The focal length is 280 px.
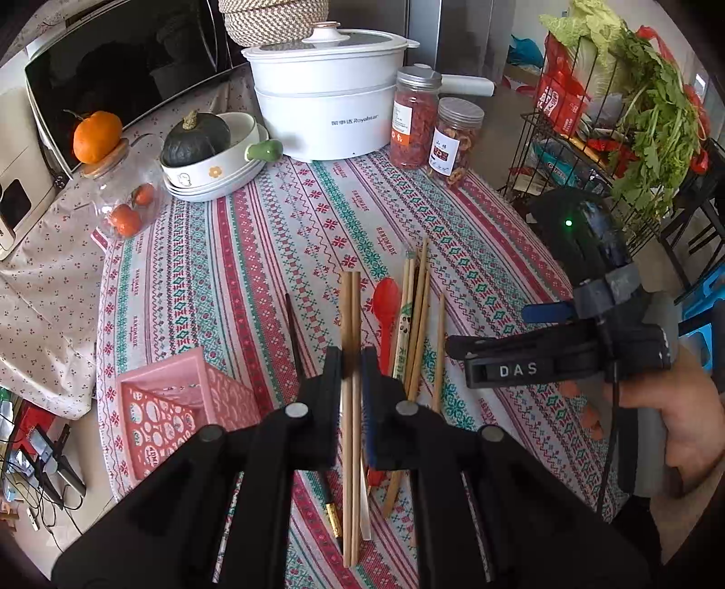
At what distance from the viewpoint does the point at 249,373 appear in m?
0.230

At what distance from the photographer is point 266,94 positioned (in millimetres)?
295

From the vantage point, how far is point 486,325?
0.248 m

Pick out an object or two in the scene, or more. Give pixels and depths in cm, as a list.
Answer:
- desk (254, 254): 29.8 cm
- pink basket (181, 408): 18.9 cm

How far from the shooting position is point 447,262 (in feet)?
0.946

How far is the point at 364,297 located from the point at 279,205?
0.553 ft

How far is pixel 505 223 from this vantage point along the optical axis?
31.6 cm

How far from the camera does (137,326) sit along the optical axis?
0.247 m

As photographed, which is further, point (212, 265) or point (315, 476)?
point (212, 265)

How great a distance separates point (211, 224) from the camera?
12.65 inches

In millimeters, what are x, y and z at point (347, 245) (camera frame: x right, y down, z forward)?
(-3, -44, 301)

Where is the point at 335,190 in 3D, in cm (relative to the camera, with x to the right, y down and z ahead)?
(-2.0, -12.2, 34.7)

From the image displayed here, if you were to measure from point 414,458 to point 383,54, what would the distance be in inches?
14.37

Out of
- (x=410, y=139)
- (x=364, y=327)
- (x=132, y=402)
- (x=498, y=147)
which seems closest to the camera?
(x=132, y=402)

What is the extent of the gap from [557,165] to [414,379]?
1.355 ft

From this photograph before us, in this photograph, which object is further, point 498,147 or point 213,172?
point 498,147

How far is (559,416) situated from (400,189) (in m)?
0.328

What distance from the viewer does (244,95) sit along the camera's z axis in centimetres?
49.0
